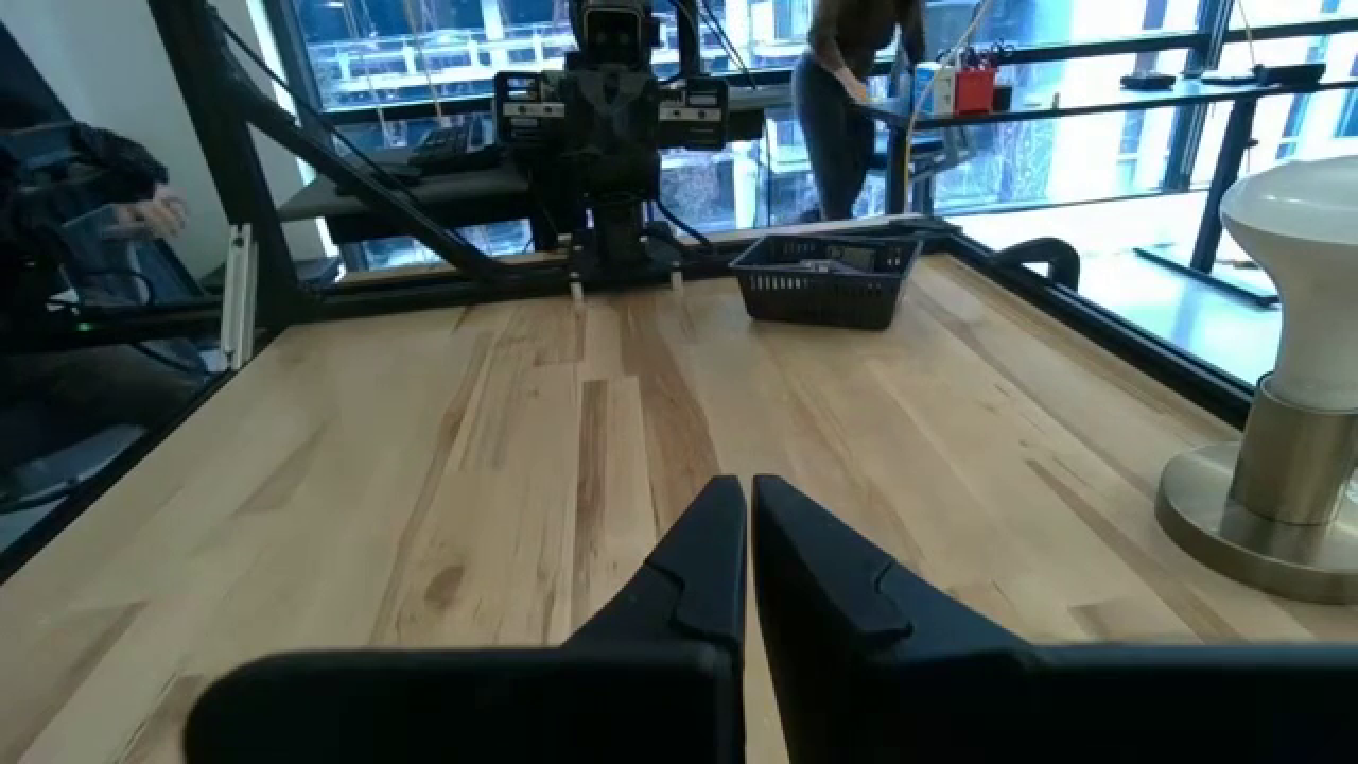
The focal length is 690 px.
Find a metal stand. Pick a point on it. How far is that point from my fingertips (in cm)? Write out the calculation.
Where the fingertips would meet: pixel (761, 500), depth ~ 10.9 cm
Metal stand: pixel (1257, 508), depth ~ 32.5 cm
Ahead = object depth - fingertip depth = 32.5 - 10.9 = 21.6 cm
Right of the fingertips ~ 25.7 cm
Down from the fingertips ~ 4.1 cm
Distance = sqrt(ahead**2 + right**2 + down**2) = sqrt(21.6**2 + 25.7**2 + 4.1**2) = 33.8 cm
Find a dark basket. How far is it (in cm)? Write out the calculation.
Pixel: (798, 296)
Opposite edges: (738, 278), (900, 284)
Apparent size = sqrt((900 - 738)**2 + (284 - 278)**2) = 162 px
Actual size ~ 14.0 cm
Depth = focal length * actual size / apparent size = 690 * 14.0 / 162 = 59.6 cm
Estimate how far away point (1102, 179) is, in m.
3.495
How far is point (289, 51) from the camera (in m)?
3.086
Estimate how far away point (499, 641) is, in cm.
31.4
